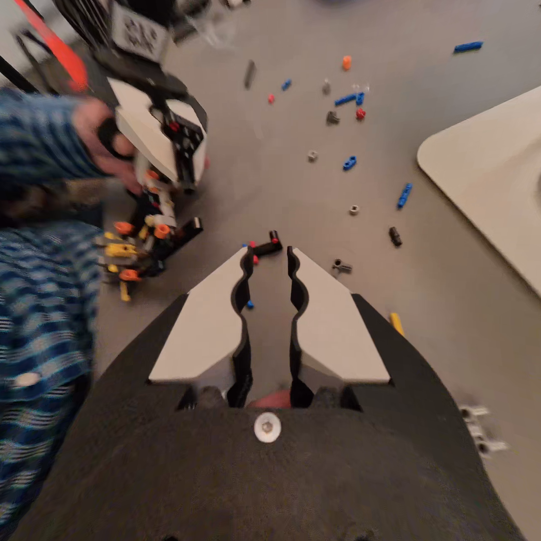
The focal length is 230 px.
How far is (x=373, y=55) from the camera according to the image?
0.935 ft

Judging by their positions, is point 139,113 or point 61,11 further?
point 61,11

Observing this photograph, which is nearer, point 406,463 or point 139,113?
point 406,463

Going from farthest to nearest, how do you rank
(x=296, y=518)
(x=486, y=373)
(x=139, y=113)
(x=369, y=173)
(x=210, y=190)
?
(x=210, y=190) → (x=369, y=173) → (x=139, y=113) → (x=486, y=373) → (x=296, y=518)

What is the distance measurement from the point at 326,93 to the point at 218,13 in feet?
1.03

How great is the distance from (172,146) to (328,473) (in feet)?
0.61

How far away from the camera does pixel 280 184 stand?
9.65 inches

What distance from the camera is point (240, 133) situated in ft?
0.98

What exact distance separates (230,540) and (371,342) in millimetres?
58

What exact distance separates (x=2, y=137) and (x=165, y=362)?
33.0 centimetres

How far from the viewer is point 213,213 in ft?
0.84

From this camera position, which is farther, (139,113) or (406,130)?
(406,130)

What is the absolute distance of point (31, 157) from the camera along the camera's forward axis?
0.24m

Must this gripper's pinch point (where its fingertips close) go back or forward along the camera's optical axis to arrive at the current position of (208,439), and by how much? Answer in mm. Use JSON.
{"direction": "back", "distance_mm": 105}

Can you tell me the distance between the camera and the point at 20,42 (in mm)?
2415

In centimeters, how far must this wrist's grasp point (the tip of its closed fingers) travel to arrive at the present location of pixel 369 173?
14.0

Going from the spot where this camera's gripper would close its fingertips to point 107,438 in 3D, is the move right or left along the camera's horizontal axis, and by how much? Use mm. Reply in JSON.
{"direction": "left", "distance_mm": 37}

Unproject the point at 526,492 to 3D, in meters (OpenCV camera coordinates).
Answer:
(0.131, 0.113, 0.116)

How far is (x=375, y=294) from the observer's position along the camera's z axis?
0.17 metres

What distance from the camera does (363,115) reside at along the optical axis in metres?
0.24

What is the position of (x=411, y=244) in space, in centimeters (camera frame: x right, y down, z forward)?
(11.2, -2.1, 18.1)

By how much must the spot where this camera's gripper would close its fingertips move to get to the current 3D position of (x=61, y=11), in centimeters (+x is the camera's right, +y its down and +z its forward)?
(-124.6, -152.4, 119.8)

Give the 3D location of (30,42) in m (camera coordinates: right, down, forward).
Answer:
(-3.186, -3.021, 3.014)

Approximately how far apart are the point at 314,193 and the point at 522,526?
0.814 ft

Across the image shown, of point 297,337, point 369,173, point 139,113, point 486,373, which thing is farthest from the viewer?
point 369,173

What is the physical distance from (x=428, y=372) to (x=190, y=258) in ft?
0.73

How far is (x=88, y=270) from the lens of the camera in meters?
0.27
